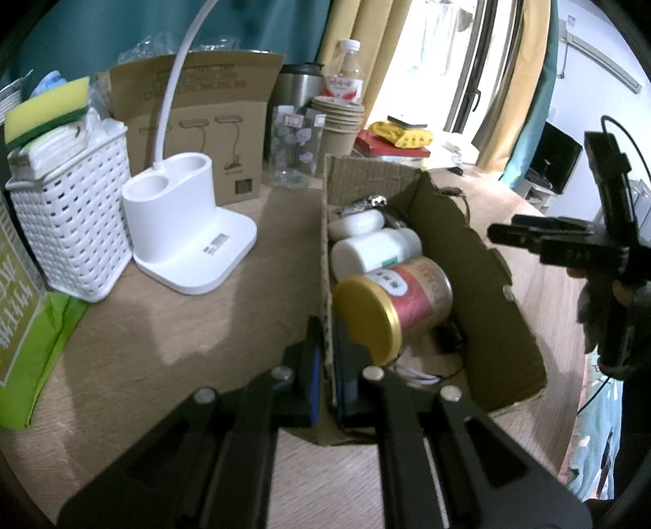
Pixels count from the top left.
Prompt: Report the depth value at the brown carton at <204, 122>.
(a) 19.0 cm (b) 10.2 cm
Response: (a)

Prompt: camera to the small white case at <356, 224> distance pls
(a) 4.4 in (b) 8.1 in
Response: (b)

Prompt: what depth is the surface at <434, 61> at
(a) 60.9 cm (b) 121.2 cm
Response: (b)

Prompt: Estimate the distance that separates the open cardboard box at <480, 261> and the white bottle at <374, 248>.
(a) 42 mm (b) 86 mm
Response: (b)

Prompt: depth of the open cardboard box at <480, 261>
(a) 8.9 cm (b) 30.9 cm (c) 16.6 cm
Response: (c)

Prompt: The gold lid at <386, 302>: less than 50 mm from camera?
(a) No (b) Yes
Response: (a)

